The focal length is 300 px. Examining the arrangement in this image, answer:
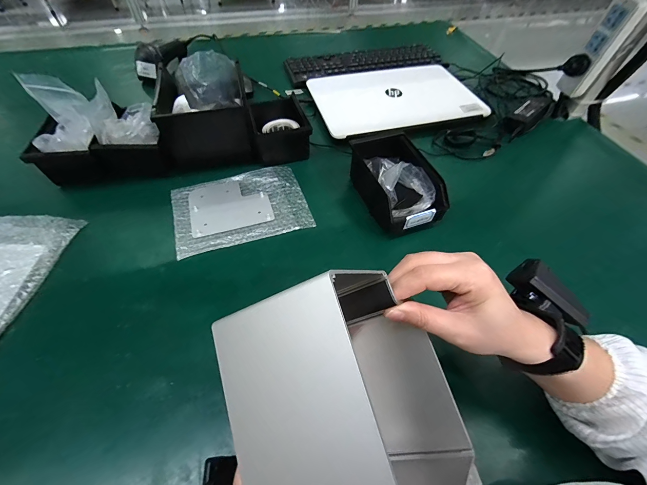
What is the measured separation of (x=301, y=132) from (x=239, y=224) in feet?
0.686

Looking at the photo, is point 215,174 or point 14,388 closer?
point 14,388

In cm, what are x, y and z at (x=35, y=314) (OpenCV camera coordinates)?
(-39.2, 9.8, 40.5)

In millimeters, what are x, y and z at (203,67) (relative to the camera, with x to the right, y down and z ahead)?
(-220, -321, 543)

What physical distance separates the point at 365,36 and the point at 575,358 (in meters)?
1.013

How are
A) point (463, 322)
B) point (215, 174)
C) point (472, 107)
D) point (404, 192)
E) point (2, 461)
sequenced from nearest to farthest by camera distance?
point (463, 322)
point (2, 461)
point (404, 192)
point (215, 174)
point (472, 107)

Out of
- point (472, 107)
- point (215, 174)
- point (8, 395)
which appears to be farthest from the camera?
point (472, 107)

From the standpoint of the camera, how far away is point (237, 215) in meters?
0.509

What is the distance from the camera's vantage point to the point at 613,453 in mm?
279

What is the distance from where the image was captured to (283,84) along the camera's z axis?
76.3 centimetres

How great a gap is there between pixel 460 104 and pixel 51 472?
89.7 centimetres

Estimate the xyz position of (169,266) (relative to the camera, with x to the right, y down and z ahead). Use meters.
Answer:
(-0.233, 0.036, 0.449)

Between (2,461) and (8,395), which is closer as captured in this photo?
(2,461)

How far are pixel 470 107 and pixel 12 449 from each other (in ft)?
3.006

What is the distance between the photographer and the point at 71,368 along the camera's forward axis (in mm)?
359

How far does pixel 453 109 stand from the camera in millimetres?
674

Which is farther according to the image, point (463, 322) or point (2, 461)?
point (2, 461)

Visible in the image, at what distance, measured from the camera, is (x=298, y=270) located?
17.72 inches

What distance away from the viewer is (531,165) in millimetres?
634

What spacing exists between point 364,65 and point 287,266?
62.1 cm

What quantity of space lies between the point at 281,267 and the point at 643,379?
1.309 ft

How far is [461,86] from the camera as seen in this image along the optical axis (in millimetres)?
725

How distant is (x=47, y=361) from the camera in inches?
14.37
